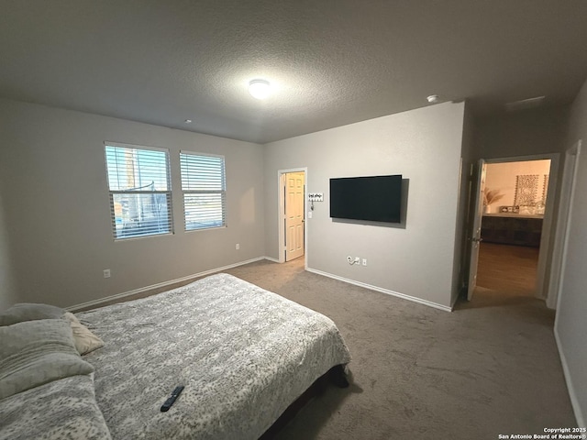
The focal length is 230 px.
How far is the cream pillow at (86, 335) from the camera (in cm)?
152.4
